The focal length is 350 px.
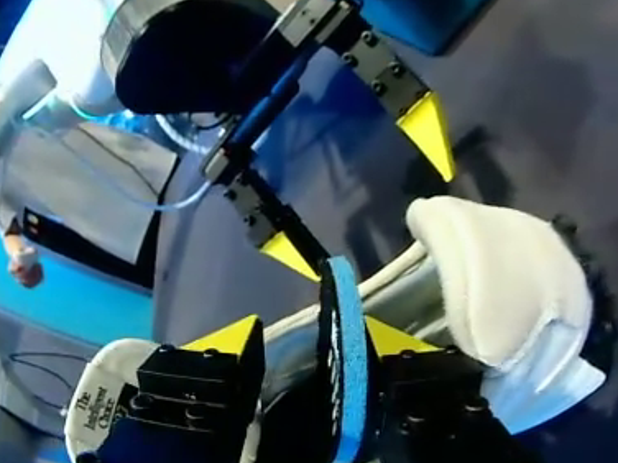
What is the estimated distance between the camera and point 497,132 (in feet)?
0.65

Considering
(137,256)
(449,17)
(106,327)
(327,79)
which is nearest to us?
(449,17)

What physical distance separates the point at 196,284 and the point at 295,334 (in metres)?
0.41

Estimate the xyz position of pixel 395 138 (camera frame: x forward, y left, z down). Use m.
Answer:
(0.276, -0.073, -0.077)

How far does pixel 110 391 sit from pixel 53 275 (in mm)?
2772

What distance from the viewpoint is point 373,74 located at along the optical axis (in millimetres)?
144

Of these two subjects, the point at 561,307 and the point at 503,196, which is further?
the point at 503,196

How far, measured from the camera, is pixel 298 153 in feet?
1.30

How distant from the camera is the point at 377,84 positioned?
0.14 meters

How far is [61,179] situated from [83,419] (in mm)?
890

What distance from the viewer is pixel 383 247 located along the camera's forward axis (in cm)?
24.8

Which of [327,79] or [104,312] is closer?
[327,79]

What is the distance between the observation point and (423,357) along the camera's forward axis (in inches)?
3.42

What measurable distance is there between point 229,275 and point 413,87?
0.35m

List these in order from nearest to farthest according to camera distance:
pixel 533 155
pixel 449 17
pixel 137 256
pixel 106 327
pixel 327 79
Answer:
pixel 533 155, pixel 449 17, pixel 327 79, pixel 137 256, pixel 106 327

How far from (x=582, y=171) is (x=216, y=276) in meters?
0.43

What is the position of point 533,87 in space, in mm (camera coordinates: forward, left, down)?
(181, -150, -91)

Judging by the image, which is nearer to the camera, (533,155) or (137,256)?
(533,155)

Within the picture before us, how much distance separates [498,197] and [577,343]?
0.12 metres

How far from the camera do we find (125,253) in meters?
0.92

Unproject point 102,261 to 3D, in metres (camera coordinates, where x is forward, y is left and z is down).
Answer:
(2.449, 1.664, 0.288)

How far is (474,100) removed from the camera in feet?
0.72

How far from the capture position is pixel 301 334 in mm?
140
